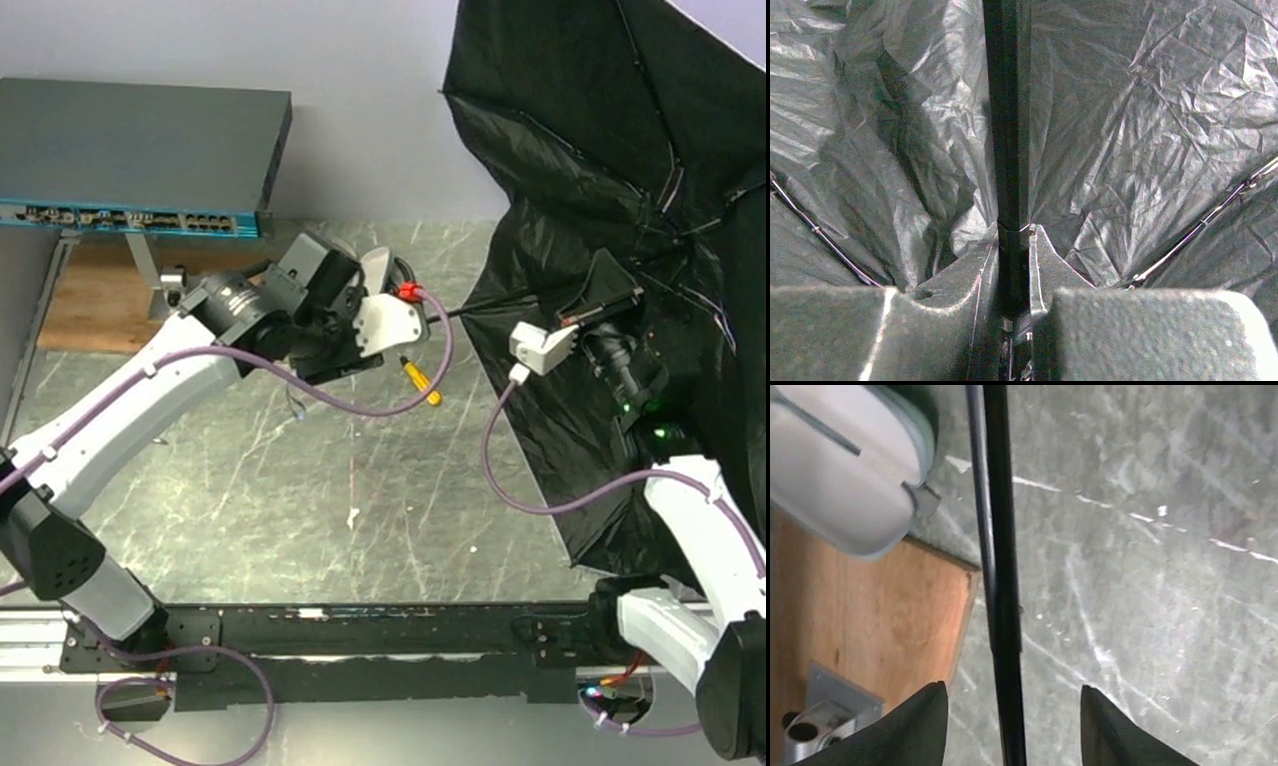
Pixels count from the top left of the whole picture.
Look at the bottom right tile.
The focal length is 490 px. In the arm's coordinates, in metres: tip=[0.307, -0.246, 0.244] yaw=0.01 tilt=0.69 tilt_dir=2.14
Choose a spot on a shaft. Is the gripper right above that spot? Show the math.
Shaft: pixel (999, 535)
Spot straight below the gripper: (1156, 571)
Error right in the image ~ 0.007 m, ignoring height (the point only appears left of the landing spot because of the viewpoint)
Error up in the image ~ 0.051 m
Image right, in the arm's axes = (cos(yaw), sin(yaw)) = (cos(0.01), sin(0.01)) = (1.000, 0.010)
Image up, in the arm's axes = (-sin(yaw), cos(yaw)) = (-0.010, 1.000)
Move = error right * image right + error up * image up = 0.007 * (1.000, 0.010) + 0.051 * (-0.010, 1.000) = (0.006, 0.051) m
Goal = tip + move = (0.307, -0.246) + (0.006, 0.051) = (0.313, -0.195) m
Distance to move = sqrt(0.006**2 + 0.051**2) = 0.051 m
Lined up (within 0.02 m)? 0.051 >= 0.02, so no
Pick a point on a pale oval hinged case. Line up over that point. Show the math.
Pale oval hinged case: pixel (834, 461)
Spot straight below the gripper: (1156, 571)
Error right in the image ~ -0.279 m
Error up in the image ~ 0.078 m
Image right, in the arm's axes = (cos(yaw), sin(yaw)) = (cos(0.01), sin(0.01)) = (1.000, 0.010)
Image up, in the arm's axes = (-sin(yaw), cos(yaw)) = (-0.010, 1.000)
Move = error right * image right + error up * image up = -0.279 * (1.000, 0.010) + 0.078 * (-0.010, 1.000) = (-0.280, 0.075) m
Goal = tip + move = (0.307, -0.246) + (-0.280, 0.075) = (0.027, -0.171) m
Distance to move = sqrt((-0.280)**2 + 0.075**2) = 0.290 m
Lined up to begin with (within 0.02 m)? 0.290 >= 0.02, so no
